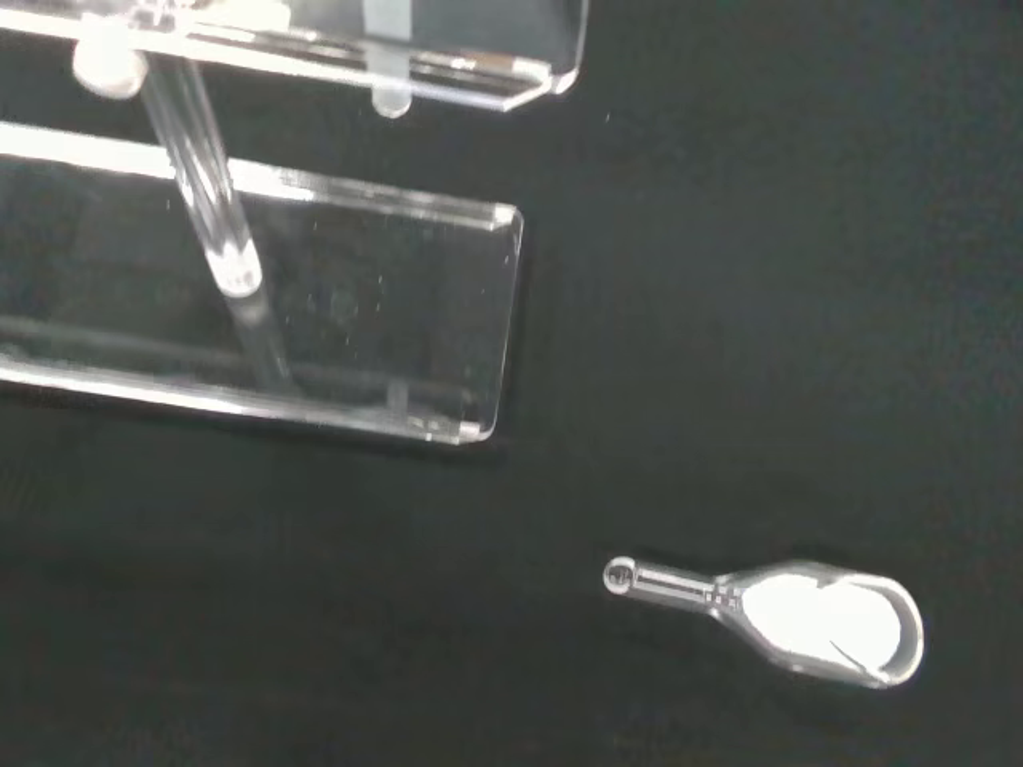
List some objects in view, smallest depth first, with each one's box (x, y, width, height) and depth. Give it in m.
clear glass tube: [363, 0, 49, 118], 0.188 m
clear glass tube: [142, 56, 120, 243], 0.257 m
clear acrylic stand: [0, 0, 587, 444], 0.363 m

